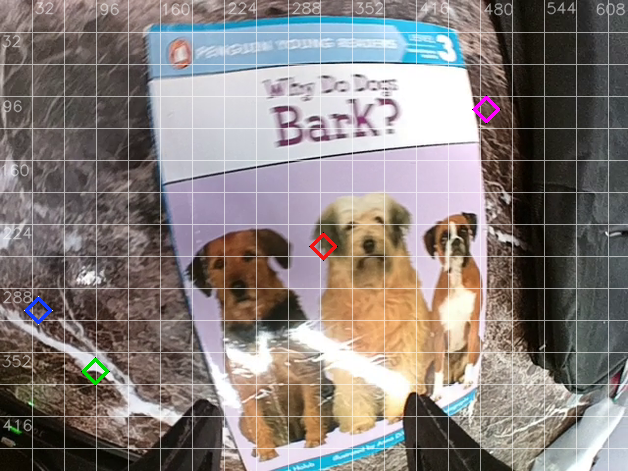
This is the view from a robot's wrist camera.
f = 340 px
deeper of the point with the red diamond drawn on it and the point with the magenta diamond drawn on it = the point with the magenta diamond drawn on it
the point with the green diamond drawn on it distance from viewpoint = 12.2 cm
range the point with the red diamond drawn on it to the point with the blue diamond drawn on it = 12.8 cm
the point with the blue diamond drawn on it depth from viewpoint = 11.1 cm
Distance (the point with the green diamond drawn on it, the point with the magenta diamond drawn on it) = 24.9 cm
